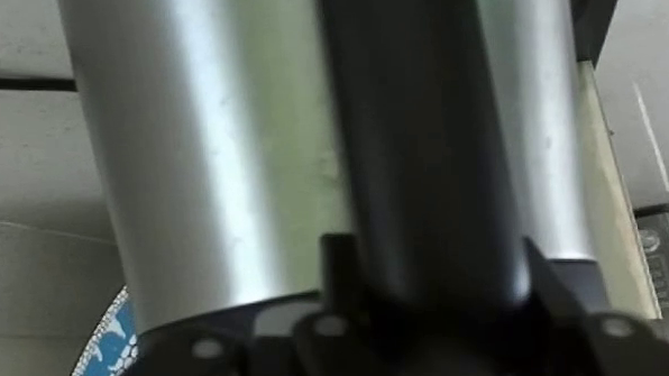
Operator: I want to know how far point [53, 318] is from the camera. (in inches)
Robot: 30.0 inches.
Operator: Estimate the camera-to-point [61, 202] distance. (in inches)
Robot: 27.3 inches.
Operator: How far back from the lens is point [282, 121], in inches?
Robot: 6.7 inches.
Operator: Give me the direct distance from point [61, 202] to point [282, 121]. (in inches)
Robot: 22.4 inches.
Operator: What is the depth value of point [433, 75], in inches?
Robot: 5.6 inches.
